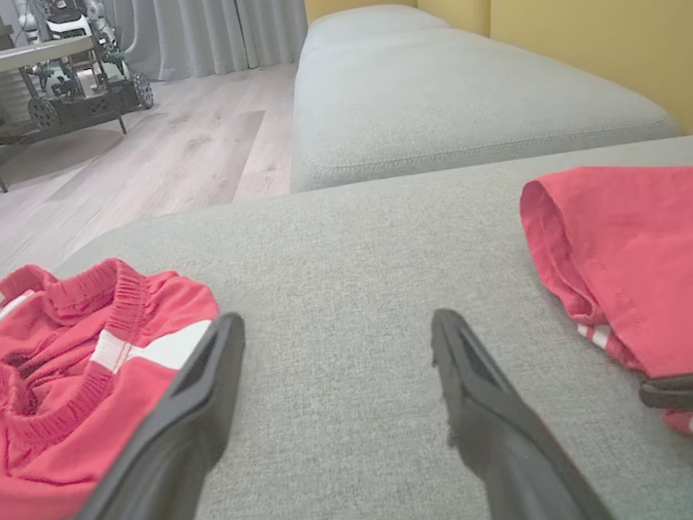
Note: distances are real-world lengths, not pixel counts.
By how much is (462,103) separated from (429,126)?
80 mm

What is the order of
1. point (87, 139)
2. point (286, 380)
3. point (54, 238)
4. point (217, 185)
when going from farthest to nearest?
point (87, 139)
point (217, 185)
point (54, 238)
point (286, 380)

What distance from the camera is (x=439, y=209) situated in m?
0.39

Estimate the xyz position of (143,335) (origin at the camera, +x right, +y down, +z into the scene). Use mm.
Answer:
(-115, 43, 266)

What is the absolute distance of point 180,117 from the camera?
2552 mm

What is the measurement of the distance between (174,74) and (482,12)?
2772 millimetres

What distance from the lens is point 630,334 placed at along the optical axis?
222 millimetres

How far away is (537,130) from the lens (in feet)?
2.15

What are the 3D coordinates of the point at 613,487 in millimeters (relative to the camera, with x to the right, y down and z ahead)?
(108, 92, 187)

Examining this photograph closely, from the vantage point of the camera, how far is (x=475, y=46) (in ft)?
3.57

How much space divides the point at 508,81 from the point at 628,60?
227 millimetres

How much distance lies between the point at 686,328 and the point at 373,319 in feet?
0.50

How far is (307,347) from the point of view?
271 millimetres

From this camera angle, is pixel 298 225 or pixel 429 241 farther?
pixel 298 225

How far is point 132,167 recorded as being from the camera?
1.89 meters

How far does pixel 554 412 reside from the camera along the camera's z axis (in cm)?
21.6

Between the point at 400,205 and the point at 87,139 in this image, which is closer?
the point at 400,205

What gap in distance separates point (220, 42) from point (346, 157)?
11.066 ft

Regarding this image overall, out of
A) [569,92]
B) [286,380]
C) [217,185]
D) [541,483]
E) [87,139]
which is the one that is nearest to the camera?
[541,483]

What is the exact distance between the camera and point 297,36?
3.57 m

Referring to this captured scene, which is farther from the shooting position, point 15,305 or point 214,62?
point 214,62

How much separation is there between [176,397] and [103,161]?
87.81 inches

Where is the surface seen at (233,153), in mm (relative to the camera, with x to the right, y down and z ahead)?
(-440, -414, 1863)
